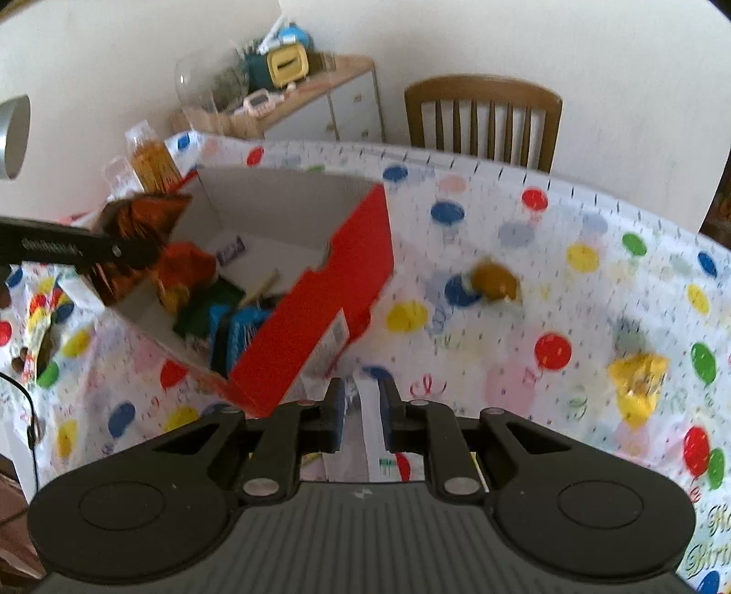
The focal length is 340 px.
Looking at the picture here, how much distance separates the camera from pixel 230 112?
0.765m

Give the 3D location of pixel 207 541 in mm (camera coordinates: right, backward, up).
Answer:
(-24, -39, -36)

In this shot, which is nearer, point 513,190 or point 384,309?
point 384,309

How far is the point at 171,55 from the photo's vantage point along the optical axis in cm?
63.6

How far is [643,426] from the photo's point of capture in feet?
0.654

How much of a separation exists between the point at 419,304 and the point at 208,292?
228 mm

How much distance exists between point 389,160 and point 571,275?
323 mm

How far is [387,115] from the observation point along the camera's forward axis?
3.553ft

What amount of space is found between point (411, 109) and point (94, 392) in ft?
2.995

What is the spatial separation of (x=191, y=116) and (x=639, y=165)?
1.245 metres

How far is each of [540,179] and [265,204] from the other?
379 millimetres

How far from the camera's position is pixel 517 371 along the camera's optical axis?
25.8 centimetres

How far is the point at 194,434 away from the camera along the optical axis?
7.3 cm

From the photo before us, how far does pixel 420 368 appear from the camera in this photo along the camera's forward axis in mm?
276

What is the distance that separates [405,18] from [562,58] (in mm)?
484

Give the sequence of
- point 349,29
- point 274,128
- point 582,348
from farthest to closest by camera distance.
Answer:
point 349,29 → point 274,128 → point 582,348

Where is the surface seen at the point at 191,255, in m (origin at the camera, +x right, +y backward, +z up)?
(-0.182, -0.331, 0.053)

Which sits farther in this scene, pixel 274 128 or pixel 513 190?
pixel 274 128

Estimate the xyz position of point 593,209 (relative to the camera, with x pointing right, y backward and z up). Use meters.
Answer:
(0.313, -0.372, 0.128)

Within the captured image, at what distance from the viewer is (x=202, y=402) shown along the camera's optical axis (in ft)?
0.928

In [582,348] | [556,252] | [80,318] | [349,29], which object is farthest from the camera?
[349,29]

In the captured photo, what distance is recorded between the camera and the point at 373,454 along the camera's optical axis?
0.232 metres

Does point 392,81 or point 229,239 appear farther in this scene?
point 392,81
